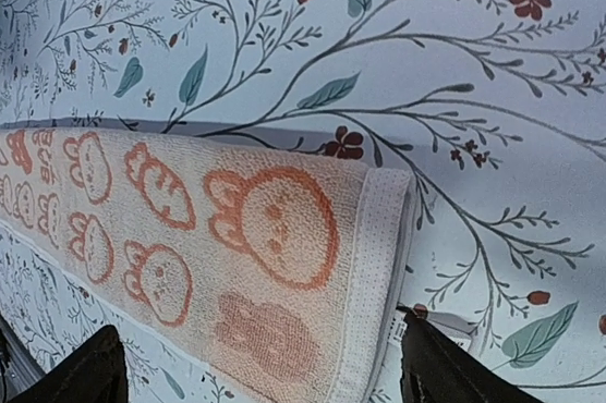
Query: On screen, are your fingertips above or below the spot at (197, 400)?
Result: Above
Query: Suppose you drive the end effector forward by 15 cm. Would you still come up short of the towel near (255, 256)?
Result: No
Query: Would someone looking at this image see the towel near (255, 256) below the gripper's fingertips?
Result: No
